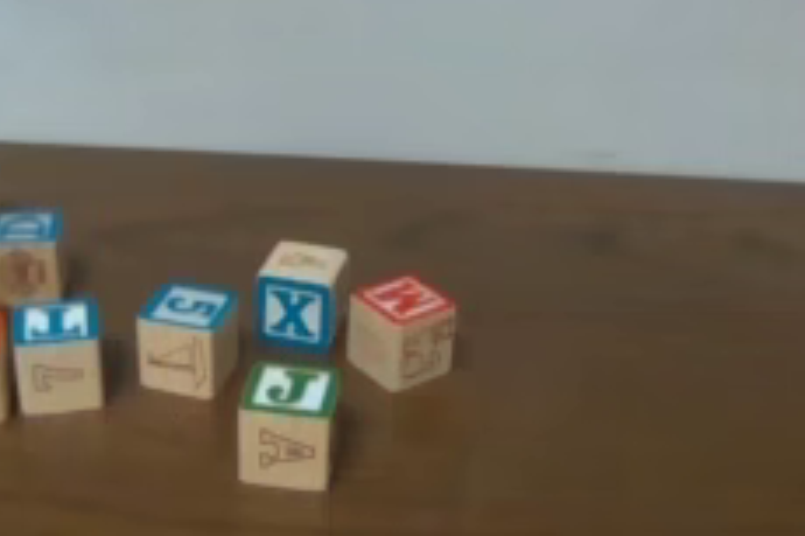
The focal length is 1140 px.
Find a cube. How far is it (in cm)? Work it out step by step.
Position in the image: (400, 310)
Endpoints: (402, 278), (402, 390)
Size in the image = 390 − 278 = 112 px
True size ≈ 4.3 cm
Distance from the camera = focal length × true size ÷ size in the image = 1140 × 4.3 ÷ 112 = 43.8 cm
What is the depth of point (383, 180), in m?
0.60
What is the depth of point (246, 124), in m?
0.62
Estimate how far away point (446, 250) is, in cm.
53.4
